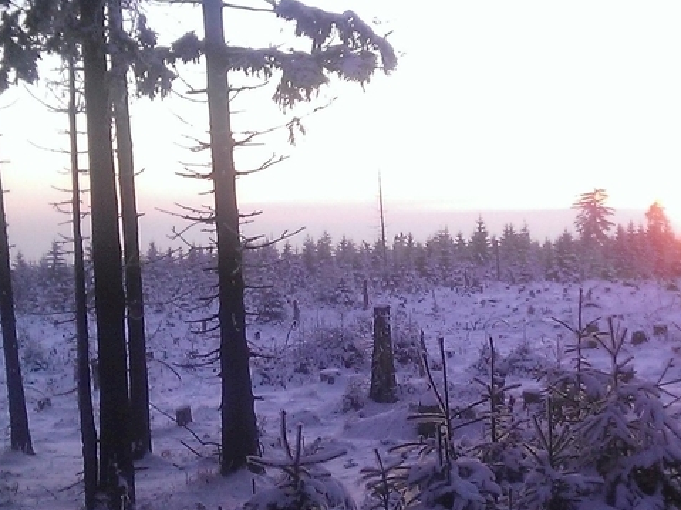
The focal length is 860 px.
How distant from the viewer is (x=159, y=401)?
21996 millimetres

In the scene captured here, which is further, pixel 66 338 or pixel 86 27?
pixel 66 338

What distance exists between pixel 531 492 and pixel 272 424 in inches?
440

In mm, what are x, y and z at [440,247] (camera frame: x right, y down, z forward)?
(9179, -575, 78747)

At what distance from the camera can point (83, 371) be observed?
12.4 meters

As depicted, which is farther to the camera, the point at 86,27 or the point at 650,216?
the point at 650,216

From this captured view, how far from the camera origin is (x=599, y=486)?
21.5 feet

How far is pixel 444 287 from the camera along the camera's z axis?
4516cm

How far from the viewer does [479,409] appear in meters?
7.56

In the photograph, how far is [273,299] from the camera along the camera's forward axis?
3758cm

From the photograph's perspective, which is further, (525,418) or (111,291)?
(111,291)

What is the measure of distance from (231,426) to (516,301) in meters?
25.7

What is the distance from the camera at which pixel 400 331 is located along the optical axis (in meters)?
26.2

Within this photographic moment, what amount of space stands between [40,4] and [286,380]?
13467 millimetres

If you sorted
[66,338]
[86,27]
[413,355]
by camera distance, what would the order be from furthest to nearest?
[66,338] → [413,355] → [86,27]

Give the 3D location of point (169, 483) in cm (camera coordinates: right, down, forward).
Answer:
(-246, 337, 1288)

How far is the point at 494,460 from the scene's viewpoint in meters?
6.82

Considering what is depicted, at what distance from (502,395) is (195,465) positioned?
8.16 meters

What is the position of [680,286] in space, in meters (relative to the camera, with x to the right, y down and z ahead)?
(16.45, 1.47, 40.12)

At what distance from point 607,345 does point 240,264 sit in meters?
6.28

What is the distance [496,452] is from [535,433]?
457mm

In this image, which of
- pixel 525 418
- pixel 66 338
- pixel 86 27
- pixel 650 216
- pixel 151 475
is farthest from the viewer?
pixel 650 216

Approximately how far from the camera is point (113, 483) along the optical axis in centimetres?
1103
